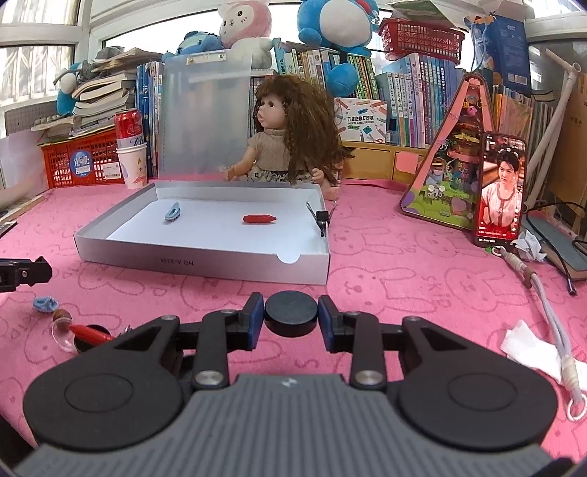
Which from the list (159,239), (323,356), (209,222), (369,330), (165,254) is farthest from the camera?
(209,222)

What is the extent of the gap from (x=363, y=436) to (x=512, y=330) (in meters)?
0.230

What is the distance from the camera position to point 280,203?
1.468 feet

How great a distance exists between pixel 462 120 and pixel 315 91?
259 mm

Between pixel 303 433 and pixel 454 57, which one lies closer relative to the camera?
pixel 303 433

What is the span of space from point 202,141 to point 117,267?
1.329 feet

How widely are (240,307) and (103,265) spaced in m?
0.185

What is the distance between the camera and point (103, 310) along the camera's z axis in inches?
8.13

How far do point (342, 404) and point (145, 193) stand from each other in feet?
1.578

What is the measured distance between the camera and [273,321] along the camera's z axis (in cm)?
12.4

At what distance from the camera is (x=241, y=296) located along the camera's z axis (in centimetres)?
24.3

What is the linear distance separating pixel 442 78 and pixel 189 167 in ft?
2.119

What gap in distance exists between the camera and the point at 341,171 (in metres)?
0.589

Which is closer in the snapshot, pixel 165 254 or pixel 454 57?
pixel 165 254

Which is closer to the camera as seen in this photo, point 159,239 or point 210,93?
point 159,239

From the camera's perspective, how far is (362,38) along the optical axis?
54.0 centimetres

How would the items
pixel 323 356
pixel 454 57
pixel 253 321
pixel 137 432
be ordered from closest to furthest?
1. pixel 137 432
2. pixel 253 321
3. pixel 323 356
4. pixel 454 57

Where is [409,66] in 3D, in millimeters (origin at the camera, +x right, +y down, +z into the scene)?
(268, -378, 491)

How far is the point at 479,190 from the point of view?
0.321m

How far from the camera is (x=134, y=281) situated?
0.249m

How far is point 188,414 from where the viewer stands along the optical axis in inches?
1.69

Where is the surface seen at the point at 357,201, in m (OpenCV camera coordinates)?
(0.123, -0.060, 0.489)

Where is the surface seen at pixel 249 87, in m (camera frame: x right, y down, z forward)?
(-0.091, -0.324, 0.539)
